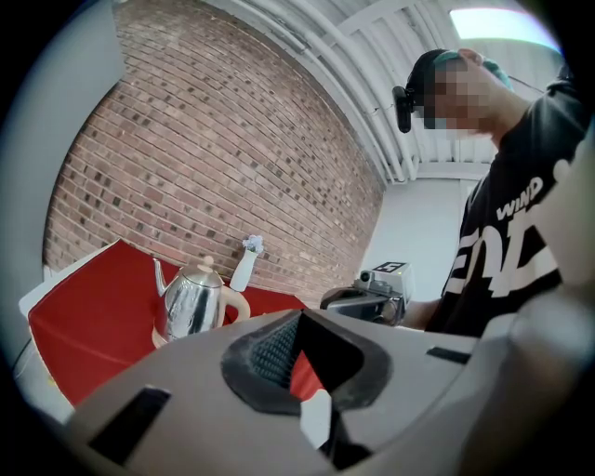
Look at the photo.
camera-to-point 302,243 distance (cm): 111.1
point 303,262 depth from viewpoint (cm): 115.5
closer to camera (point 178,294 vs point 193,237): point 178,294
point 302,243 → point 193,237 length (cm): 75.3
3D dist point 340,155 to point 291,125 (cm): 57.4
